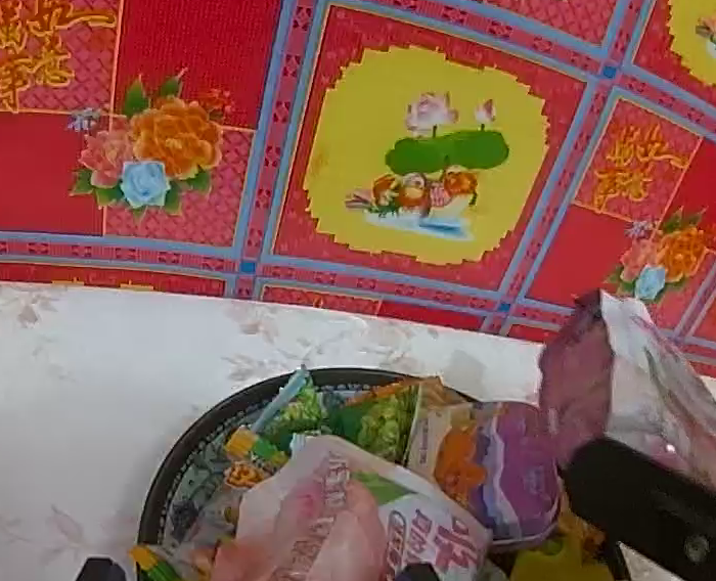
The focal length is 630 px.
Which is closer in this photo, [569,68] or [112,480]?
[112,480]

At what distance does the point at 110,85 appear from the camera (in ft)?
0.81

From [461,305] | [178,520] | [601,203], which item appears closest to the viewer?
[178,520]

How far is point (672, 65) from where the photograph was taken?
28.1 cm

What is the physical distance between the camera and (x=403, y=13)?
253 millimetres

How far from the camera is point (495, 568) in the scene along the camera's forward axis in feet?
0.52

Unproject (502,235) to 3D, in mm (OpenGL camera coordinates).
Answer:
(77, 31, -329)

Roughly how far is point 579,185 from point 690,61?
3.76 inches

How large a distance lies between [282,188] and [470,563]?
0.20m

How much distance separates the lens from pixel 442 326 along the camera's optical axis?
35.7 cm

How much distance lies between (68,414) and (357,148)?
0.565ft

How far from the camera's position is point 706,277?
1.210 feet

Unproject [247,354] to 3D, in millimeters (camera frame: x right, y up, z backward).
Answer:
(-48, -28, -269)

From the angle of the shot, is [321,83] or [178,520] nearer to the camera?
[178,520]

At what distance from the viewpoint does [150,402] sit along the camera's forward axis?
0.23 m

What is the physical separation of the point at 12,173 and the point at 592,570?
0.29m

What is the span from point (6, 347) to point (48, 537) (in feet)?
0.31

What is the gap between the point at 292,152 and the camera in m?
0.28

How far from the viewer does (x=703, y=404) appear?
16.0 cm

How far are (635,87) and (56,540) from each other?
0.32m

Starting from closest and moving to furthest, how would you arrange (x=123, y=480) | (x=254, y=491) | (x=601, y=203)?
(x=254, y=491)
(x=123, y=480)
(x=601, y=203)

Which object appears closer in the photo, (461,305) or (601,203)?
(601,203)

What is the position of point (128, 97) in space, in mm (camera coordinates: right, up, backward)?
(-95, 87, -252)
